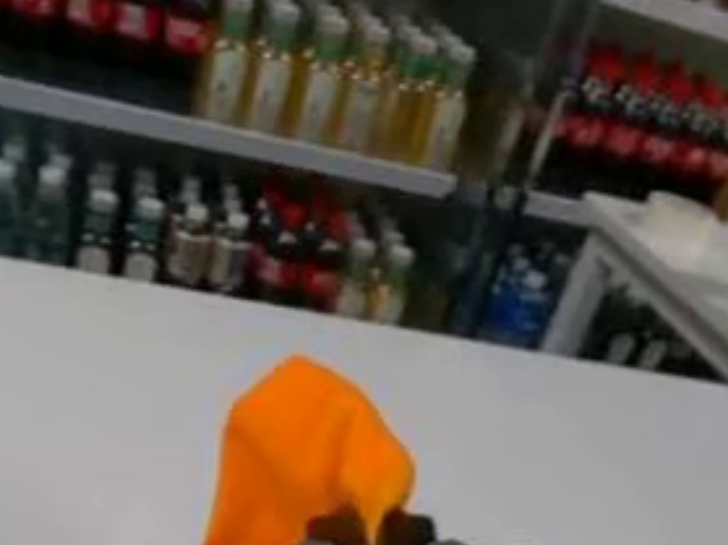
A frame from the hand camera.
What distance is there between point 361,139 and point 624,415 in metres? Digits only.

0.80

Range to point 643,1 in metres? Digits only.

1.42

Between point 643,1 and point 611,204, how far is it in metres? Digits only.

0.35

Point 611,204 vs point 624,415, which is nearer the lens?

point 624,415

